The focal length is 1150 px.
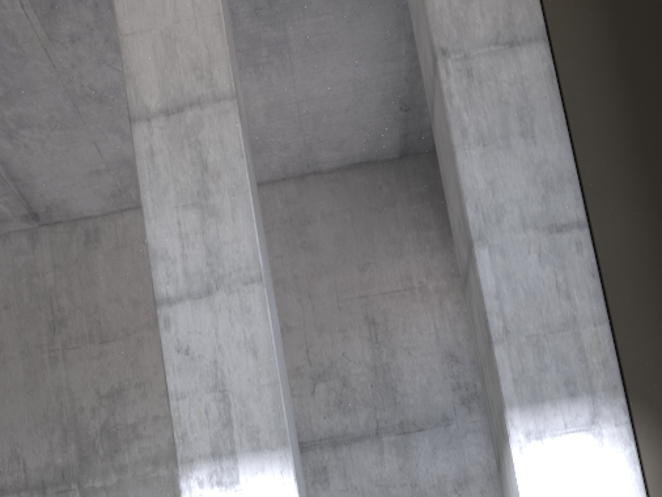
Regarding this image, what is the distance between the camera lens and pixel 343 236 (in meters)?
7.93

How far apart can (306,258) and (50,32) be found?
7.92ft

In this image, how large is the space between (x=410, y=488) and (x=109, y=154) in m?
2.82

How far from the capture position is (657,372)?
3949 millimetres

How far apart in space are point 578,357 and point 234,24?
10.4 ft

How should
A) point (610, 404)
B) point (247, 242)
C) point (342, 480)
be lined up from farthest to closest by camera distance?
point (342, 480) > point (247, 242) > point (610, 404)

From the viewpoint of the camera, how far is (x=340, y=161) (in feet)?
26.3

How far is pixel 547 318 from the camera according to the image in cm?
405

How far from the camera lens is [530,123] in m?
4.33

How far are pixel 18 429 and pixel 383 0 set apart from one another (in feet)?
11.7

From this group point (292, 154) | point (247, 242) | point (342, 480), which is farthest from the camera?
point (292, 154)

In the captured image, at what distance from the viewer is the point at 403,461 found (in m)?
7.30

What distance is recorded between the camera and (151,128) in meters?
4.43

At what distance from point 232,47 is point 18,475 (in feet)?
12.5

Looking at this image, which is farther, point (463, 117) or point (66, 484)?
point (66, 484)

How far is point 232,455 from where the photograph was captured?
3930 millimetres

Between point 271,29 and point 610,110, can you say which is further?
point 271,29

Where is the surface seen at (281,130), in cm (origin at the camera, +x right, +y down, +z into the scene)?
(-31, -72, 750)

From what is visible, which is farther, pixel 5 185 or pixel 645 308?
pixel 5 185

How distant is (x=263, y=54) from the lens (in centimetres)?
672

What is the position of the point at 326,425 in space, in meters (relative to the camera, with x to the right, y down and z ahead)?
(-0.02, 1.13, 7.43)

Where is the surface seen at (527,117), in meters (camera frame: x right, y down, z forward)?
(0.70, -0.45, 4.34)

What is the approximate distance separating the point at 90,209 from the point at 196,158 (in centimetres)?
381
